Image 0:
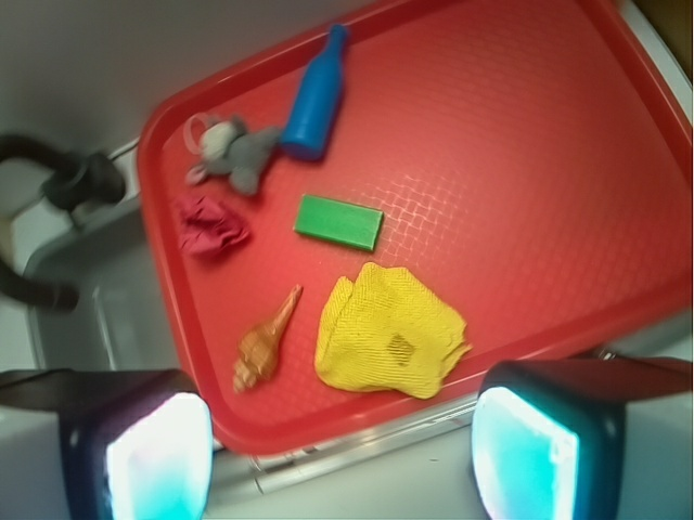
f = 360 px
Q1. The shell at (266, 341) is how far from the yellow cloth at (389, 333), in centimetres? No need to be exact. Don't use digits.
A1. eleven centimetres

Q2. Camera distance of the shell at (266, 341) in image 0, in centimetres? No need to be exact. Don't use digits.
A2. thirty-one centimetres

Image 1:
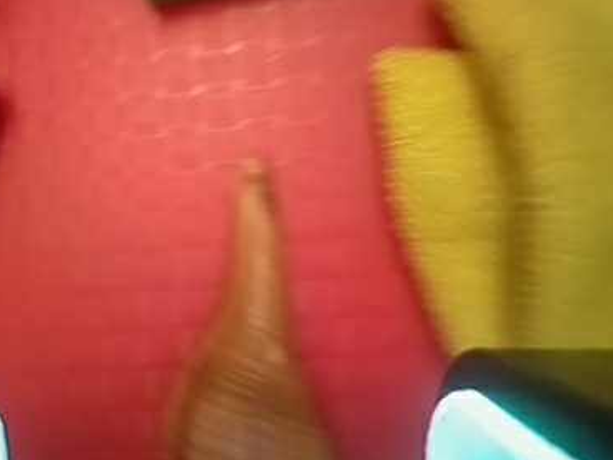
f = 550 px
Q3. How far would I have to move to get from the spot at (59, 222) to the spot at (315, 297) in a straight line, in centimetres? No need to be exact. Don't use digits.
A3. seven centimetres

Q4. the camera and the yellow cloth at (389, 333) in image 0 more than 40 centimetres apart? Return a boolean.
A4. false

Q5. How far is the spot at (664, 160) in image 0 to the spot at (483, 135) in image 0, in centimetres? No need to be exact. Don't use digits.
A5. sixteen centimetres

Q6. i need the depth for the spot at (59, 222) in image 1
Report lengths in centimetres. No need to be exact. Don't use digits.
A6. thirteen centimetres

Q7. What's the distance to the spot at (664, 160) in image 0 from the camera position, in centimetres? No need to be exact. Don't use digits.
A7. twenty-eight centimetres

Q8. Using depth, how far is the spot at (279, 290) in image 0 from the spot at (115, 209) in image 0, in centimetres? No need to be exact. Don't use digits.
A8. twenty-one centimetres

